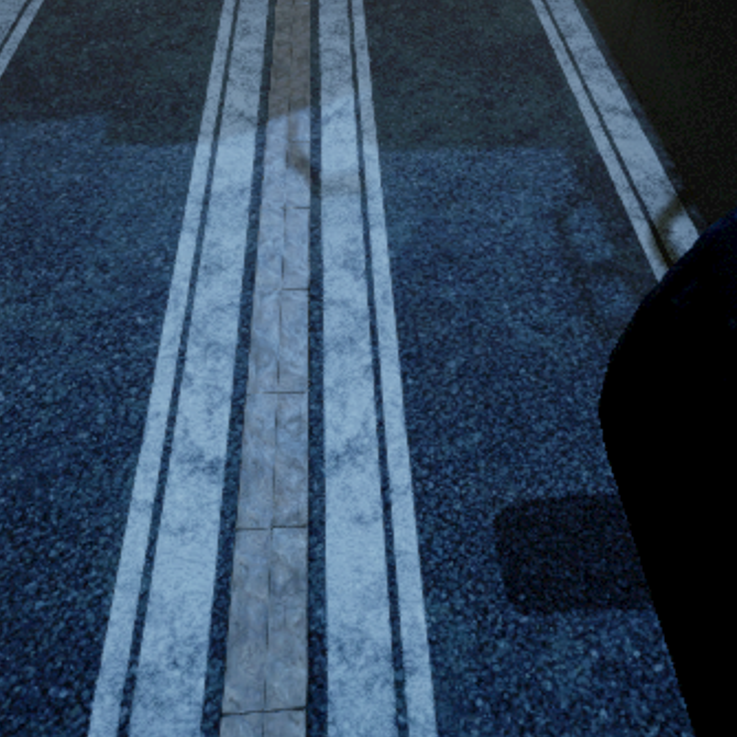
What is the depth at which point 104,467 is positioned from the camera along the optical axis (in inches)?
235

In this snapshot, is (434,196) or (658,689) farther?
(434,196)

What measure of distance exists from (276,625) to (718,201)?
20.4 feet

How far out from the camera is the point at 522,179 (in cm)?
822

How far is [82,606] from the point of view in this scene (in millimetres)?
5340

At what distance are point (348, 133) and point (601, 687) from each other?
6655mm

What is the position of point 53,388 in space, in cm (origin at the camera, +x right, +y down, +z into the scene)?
(-278, 13, 644)

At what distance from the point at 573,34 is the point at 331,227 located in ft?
18.9

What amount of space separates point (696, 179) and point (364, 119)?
4164 mm

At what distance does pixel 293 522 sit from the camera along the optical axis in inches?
223

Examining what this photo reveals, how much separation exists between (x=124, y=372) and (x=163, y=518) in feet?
4.99

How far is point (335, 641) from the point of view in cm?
521

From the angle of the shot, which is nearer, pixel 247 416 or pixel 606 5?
pixel 247 416

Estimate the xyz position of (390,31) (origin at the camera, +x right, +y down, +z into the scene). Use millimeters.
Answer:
(342, -5205, 10311)

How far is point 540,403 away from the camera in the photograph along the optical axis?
6.34m

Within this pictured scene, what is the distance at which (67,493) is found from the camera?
19.2 feet

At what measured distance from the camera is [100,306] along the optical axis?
700 centimetres

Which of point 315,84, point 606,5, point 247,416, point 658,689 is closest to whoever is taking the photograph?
point 658,689

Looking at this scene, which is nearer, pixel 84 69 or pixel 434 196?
pixel 434 196

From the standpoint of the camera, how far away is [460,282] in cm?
721

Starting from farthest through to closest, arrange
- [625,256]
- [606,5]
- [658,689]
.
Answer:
[606,5]
[625,256]
[658,689]

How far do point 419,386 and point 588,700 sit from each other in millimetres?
2753

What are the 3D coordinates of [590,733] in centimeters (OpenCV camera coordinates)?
(147, 235, 484)
